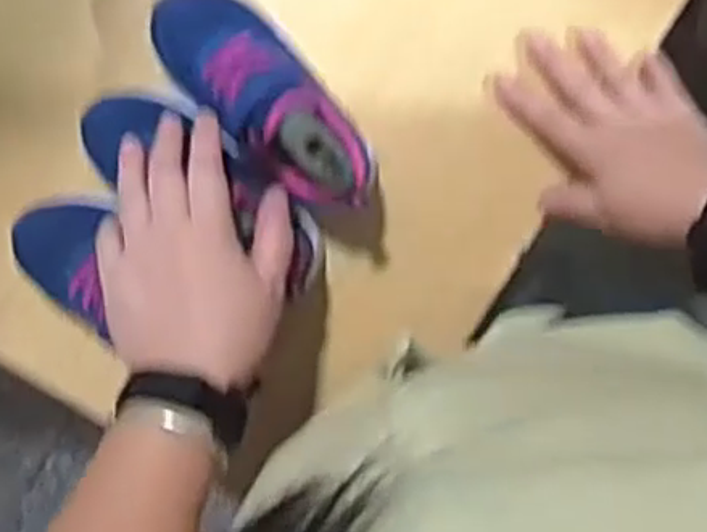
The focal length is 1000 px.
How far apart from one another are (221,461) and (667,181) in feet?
0.999

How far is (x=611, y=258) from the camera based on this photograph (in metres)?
0.634

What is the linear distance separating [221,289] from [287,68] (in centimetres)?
14.5

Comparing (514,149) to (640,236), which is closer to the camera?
(640,236)

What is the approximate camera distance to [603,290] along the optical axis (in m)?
0.631

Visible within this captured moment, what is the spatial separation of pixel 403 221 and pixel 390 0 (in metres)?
0.145

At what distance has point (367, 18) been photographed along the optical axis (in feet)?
2.144

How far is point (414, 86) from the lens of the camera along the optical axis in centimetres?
65.7

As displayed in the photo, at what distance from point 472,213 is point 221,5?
0.685ft

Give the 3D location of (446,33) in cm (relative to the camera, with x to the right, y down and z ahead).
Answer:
(6.2, -15.4, 65.9)

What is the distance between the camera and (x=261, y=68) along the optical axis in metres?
0.594

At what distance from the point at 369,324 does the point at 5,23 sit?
0.304 m

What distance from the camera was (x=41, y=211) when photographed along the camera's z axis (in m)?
0.612

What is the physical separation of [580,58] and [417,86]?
10.9 cm

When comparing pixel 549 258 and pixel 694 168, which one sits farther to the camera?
pixel 549 258

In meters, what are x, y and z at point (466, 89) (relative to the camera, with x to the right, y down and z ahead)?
(0.074, -0.116, 0.659)

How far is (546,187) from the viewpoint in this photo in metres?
0.666

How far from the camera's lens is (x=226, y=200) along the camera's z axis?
562 mm

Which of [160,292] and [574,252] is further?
[574,252]

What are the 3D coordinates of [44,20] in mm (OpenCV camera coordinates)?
(-199, -158, 640)

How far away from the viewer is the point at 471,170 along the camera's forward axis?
661 mm
